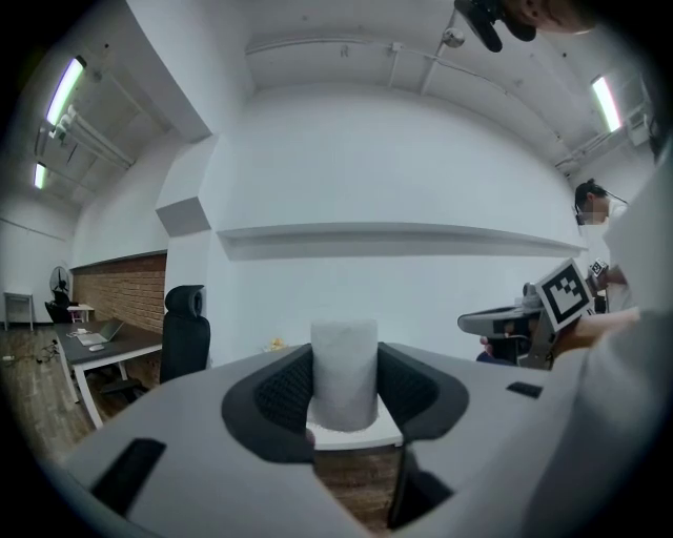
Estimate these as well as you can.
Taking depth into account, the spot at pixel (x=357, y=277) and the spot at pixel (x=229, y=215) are 81.8 centimetres apart.
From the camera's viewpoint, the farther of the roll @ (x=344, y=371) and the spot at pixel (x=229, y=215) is the spot at pixel (x=229, y=215).
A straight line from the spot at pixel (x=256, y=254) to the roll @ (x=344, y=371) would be 97.8 centimetres long.
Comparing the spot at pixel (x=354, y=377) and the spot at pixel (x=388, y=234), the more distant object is the spot at pixel (x=388, y=234).
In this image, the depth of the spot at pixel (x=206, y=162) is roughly 63.7 centimetres.
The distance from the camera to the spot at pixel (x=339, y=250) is 93.6 centimetres.
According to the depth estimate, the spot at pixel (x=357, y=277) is 91.7 centimetres from the camera.
